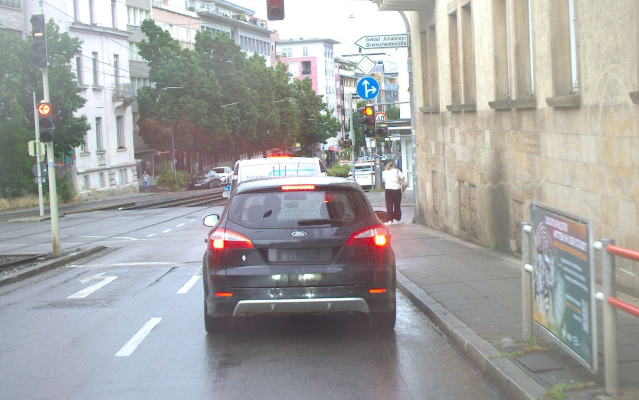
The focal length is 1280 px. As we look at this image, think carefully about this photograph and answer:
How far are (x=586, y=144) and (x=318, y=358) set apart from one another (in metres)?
5.42

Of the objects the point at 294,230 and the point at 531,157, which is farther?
the point at 531,157

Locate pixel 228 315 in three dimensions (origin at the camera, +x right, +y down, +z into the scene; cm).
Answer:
(-81, 103, 1137)

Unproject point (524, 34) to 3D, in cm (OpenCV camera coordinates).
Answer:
(291, -233, 1814)

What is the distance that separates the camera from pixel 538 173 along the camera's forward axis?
687 inches

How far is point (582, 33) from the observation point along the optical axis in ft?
50.3

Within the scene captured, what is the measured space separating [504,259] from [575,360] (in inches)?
372

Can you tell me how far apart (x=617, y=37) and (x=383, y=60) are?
19721mm

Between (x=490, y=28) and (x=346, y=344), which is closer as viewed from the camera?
(x=346, y=344)

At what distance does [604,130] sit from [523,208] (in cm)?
527

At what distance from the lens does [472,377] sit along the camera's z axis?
9.26 m

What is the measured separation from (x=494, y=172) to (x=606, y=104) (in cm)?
805

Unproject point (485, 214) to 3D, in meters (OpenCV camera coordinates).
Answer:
(3.01, 0.27, 23.20)

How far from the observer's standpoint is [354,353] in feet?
36.0

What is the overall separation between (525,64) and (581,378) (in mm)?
10646

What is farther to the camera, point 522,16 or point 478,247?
point 478,247

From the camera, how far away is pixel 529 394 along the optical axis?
26.0 feet

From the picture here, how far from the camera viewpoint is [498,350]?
9680 millimetres

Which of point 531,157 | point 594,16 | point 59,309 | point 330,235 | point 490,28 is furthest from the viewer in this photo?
point 490,28

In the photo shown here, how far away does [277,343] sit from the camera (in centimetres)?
1128

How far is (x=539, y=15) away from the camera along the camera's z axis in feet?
58.4

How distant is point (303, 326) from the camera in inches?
447

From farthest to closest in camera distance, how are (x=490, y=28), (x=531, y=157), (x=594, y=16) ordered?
(x=490, y=28), (x=531, y=157), (x=594, y=16)
